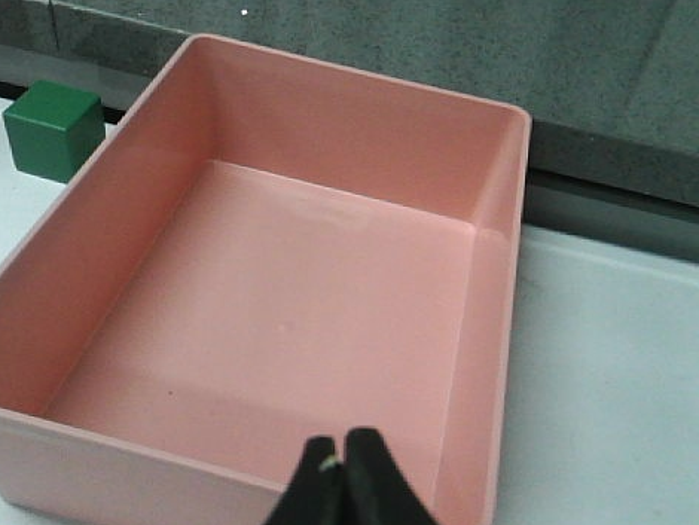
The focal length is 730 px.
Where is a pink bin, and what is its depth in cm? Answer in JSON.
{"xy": [275, 265], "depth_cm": 49.1}
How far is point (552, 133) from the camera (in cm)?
49.4
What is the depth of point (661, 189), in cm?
50.5
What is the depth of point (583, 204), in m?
0.537
